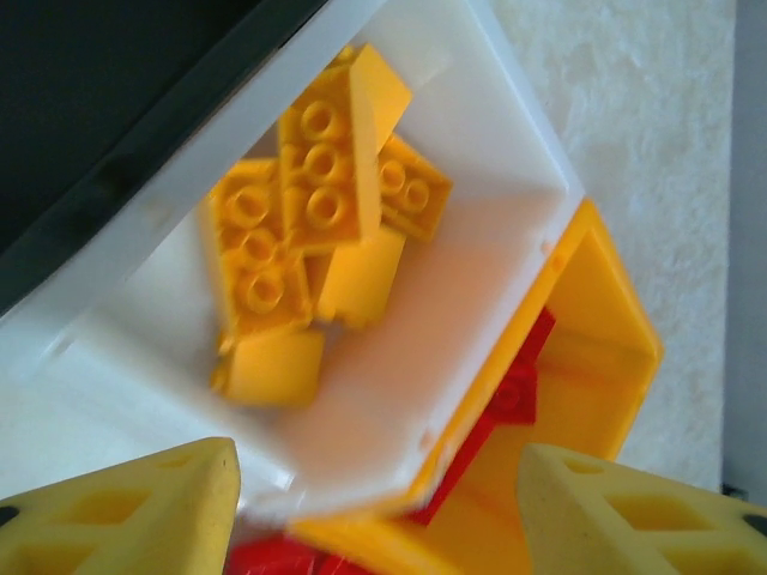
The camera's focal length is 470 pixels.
(1) For the fingertips, which is closer: the white bin seen at (527,144) or the yellow bricks seen at (318,180)? Answer in a sentence.
Solution: Between the white bin seen at (527,144) and the yellow bricks seen at (318,180), the closer to the fingers is the yellow bricks.
(2) gap between jaw tips and the black bin seen at (96,72)? Answer in a sentence.
Solution: The Euclidean distance from the gripper fingertips to the black bin seen at (96,72) is 0.160 m.
